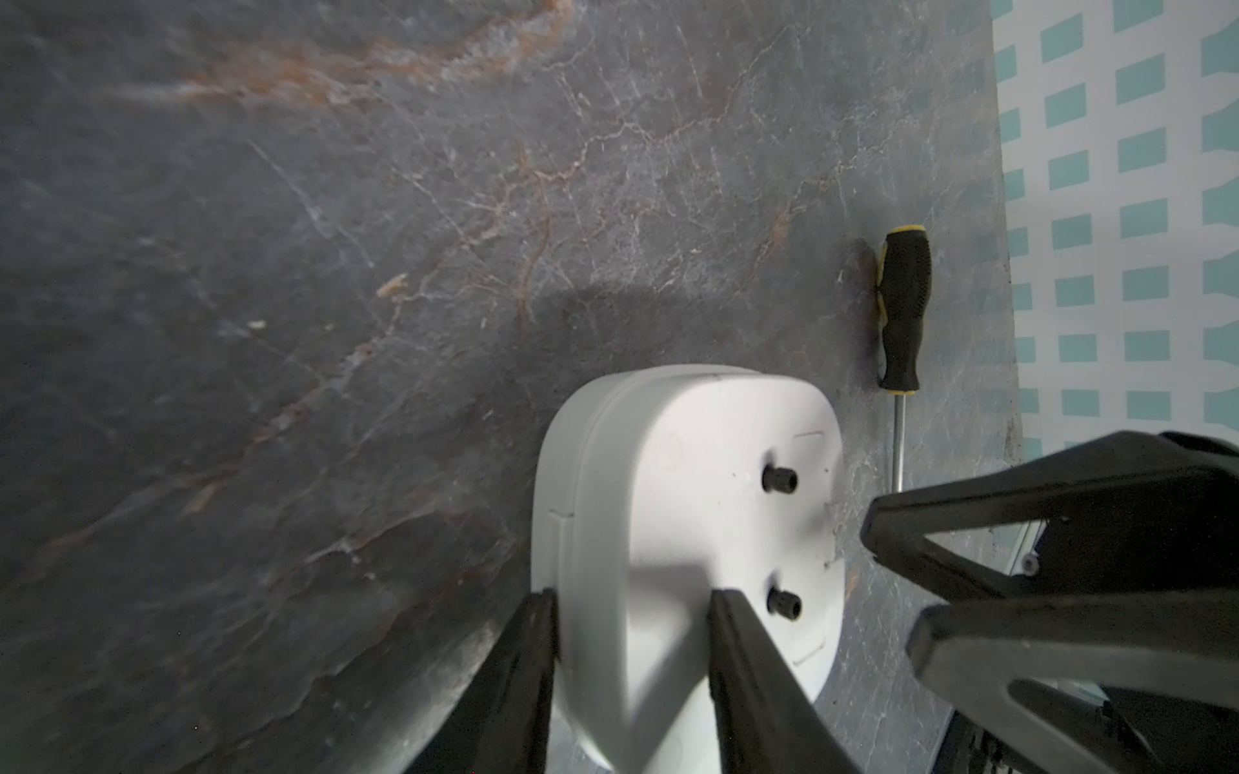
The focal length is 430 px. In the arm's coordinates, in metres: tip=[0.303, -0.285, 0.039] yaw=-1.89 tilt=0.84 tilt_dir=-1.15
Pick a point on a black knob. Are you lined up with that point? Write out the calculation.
Black knob: pixel (781, 479)
Where the gripper would land, going straight down: (625, 620)
Error right in the image ≈ 0.035 m
Error up in the image ≈ 0.027 m
Image right, in the arm's axes = (cos(yaw), sin(yaw)) = (cos(-1.89), sin(-1.89)) = (-0.314, -0.949)
Image up, in the arm's axes = (-sin(yaw), cos(yaw)) = (0.949, -0.314)
Move = error right × image right + error up × image up = 0.035 × (-0.314, -0.949) + 0.027 × (0.949, -0.314) = (0.015, -0.042) m
Goal = tip + move = (0.303, -0.285) + (0.015, -0.042) = (0.318, -0.327) m
Length of the move = √(0.015² + (-0.042)²) = 0.045 m
Lined up (within 0.02 m)? 0.045 ≥ 0.02, so no
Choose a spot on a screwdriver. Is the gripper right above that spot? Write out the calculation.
Screwdriver: pixel (905, 264)
Where the gripper would land, going straight down: (625, 620)
Error right in the image ≈ 0.186 m
Error up in the image ≈ 0.110 m
Image right, in the arm's axes = (cos(yaw), sin(yaw)) = (cos(-1.89), sin(-1.89)) = (-0.314, -0.949)
Image up, in the arm's axes = (-sin(yaw), cos(yaw)) = (0.949, -0.314)
Move = error right × image right + error up × image up = 0.186 × (-0.314, -0.949) + 0.110 × (0.949, -0.314) = (0.046, -0.211) m
Goal = tip + move = (0.303, -0.285) + (0.046, -0.211) = (0.349, -0.496) m
Length of the move = √(0.046² + (-0.211)²) = 0.216 m
Lined up (within 0.02 m)? 0.216 ≥ 0.02, so no
